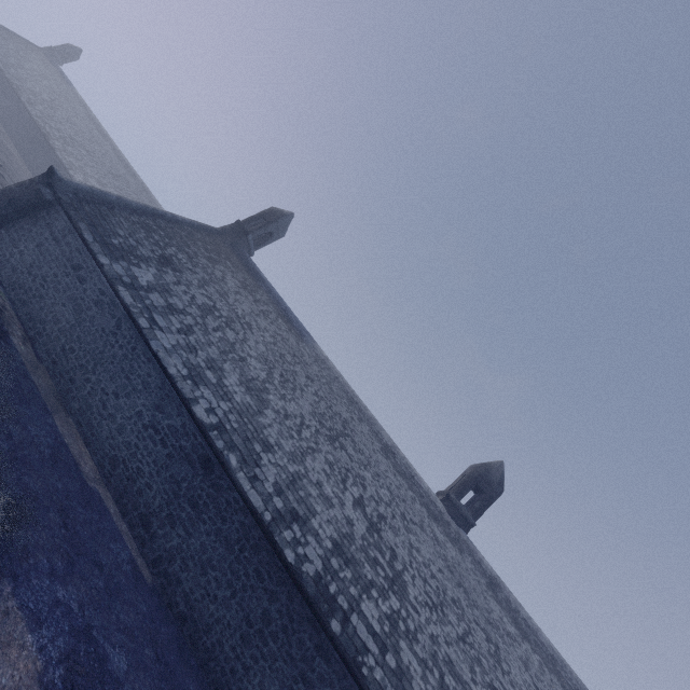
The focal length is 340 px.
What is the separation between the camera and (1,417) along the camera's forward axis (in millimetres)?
6898

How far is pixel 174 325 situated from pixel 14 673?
9515 mm

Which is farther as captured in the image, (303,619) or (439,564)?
(439,564)

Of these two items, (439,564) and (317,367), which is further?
(317,367)

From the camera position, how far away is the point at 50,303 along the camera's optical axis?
37.4 feet

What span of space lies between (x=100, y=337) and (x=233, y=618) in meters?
9.06

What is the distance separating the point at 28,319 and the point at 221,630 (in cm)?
1092

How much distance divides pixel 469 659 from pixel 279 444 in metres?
9.30

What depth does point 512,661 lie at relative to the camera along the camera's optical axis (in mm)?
12617

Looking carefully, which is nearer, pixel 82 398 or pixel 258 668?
pixel 258 668

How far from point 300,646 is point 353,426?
331 inches

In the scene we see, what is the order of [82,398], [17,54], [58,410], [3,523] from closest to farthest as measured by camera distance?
[3,523] → [58,410] → [82,398] → [17,54]

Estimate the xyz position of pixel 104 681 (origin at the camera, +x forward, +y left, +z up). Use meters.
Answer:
(5.58, 3.90, -5.45)

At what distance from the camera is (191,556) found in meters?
9.09

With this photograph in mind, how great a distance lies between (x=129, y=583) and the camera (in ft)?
25.6

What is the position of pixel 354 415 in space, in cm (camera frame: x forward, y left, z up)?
(1675, -44, -343)

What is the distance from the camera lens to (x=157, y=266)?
14016mm

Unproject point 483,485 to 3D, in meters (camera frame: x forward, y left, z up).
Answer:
(17.03, -6.84, -6.95)

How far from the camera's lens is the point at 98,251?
484 inches

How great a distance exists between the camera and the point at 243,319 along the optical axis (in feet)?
51.0

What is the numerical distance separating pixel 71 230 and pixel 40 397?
267 inches

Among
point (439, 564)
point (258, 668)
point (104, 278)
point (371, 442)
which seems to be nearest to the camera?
point (258, 668)

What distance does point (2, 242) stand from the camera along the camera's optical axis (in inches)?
476
